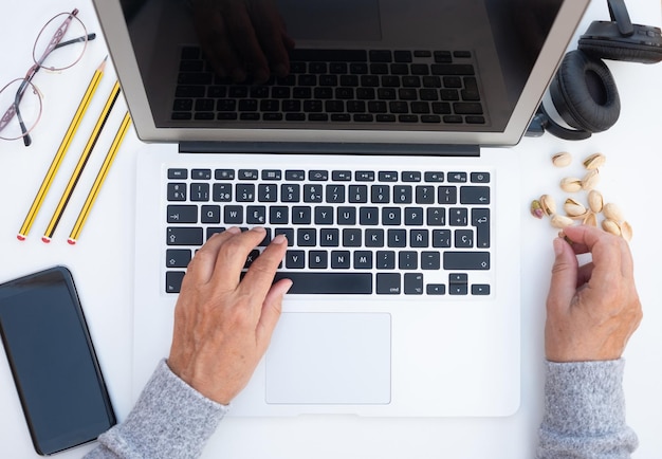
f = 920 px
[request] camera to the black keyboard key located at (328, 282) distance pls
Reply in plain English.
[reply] From the lens, the black keyboard key located at (328, 282) is about 30.8 in away.
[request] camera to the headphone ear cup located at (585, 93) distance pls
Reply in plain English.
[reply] From the lens, the headphone ear cup located at (585, 93) is about 30.9 in away.
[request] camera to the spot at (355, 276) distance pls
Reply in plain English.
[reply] From the lens, the spot at (355, 276) is about 30.8 in away.
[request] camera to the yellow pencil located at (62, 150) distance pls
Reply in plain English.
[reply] From the lens, the yellow pencil located at (62, 150) is about 31.7 in away.
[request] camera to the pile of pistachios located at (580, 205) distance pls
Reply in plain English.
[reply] From the lens, the pile of pistachios located at (580, 205) is about 31.8 in away.
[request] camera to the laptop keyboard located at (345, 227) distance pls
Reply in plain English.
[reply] From the lens, the laptop keyboard located at (345, 227) is about 30.8 in away.
